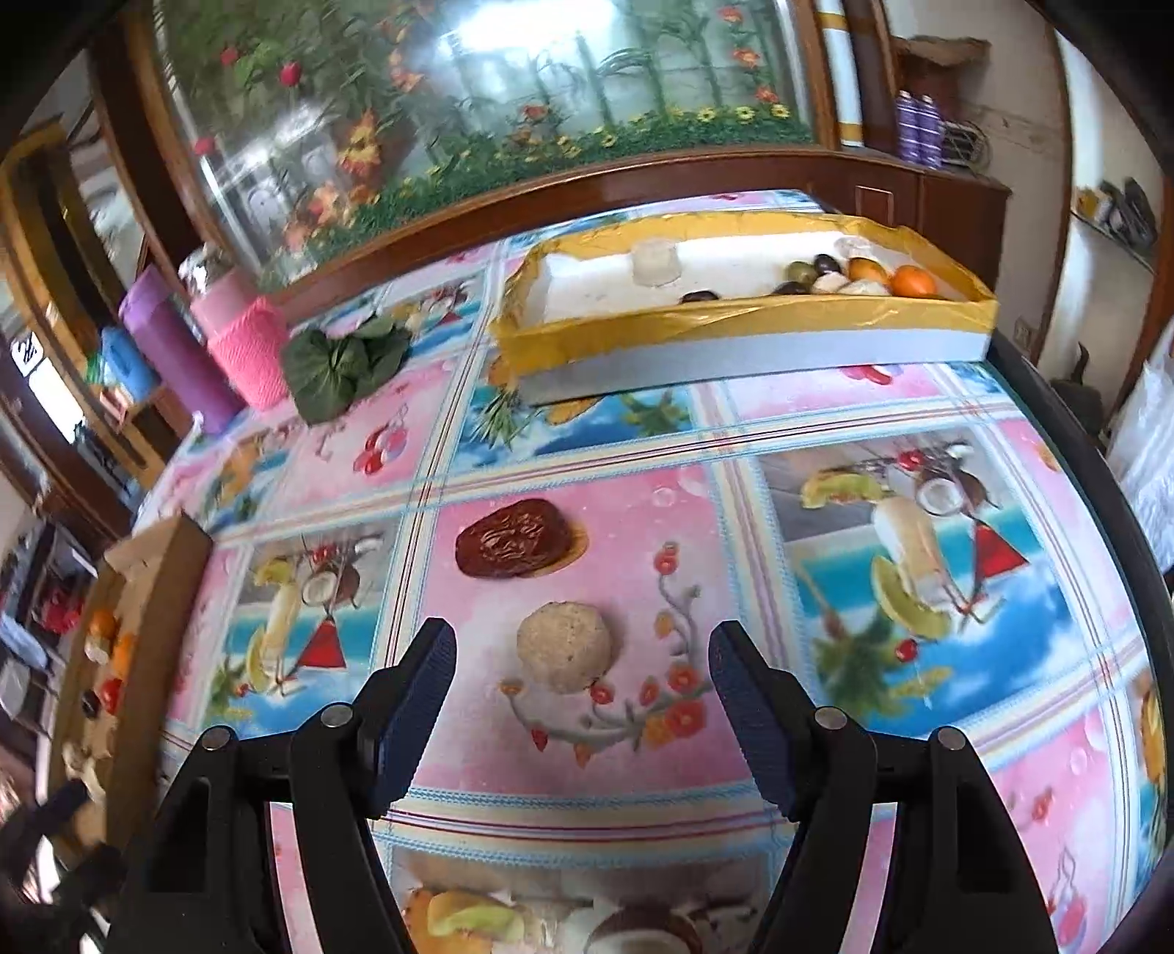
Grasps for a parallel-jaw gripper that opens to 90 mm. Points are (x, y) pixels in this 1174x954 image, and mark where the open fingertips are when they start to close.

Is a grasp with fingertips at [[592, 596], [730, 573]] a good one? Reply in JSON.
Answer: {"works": false, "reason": "misses"}

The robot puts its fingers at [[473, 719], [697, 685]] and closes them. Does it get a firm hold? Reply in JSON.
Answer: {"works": false, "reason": "slips"}

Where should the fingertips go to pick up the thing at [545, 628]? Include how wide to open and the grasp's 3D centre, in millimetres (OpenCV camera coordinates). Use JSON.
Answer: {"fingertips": [[511, 697], [633, 608]], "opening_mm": 51, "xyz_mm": [-2, 49, 144]}

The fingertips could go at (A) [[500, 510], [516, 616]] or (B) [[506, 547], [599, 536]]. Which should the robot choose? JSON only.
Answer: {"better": "A", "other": "finger_hits_object"}

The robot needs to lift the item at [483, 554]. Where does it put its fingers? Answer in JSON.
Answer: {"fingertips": [[440, 570], [588, 511]]}

